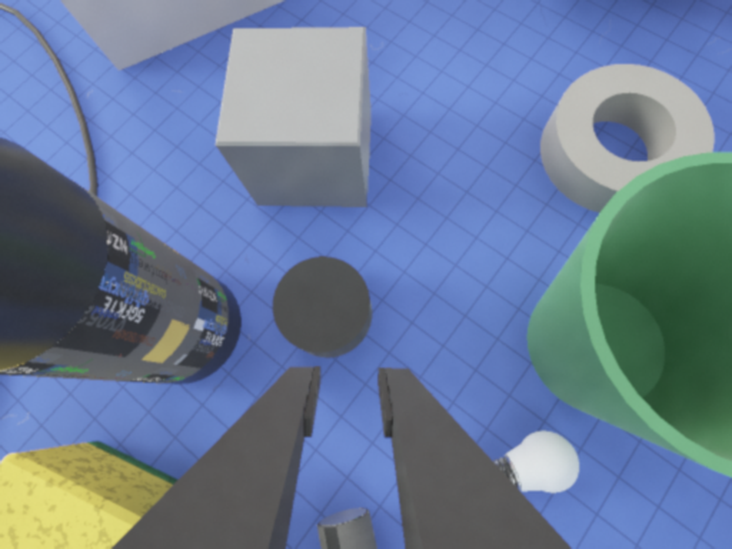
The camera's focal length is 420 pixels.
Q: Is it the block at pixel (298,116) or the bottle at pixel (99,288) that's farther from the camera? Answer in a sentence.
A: Of the block at pixel (298,116) and the bottle at pixel (99,288), the more distant from the viewpoint is the block.
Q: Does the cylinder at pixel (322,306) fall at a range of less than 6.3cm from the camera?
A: Nope.
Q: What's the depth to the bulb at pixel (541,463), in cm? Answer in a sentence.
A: The bulb at pixel (541,463) sits 13.8cm from the camera.
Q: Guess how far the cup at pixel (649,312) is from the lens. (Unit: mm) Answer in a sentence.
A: The cup at pixel (649,312) sits 163mm from the camera.
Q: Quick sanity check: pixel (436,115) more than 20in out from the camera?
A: Nope.
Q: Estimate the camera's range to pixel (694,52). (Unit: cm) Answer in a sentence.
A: From where the picture was taken, pixel (694,52) is about 19.9cm away.
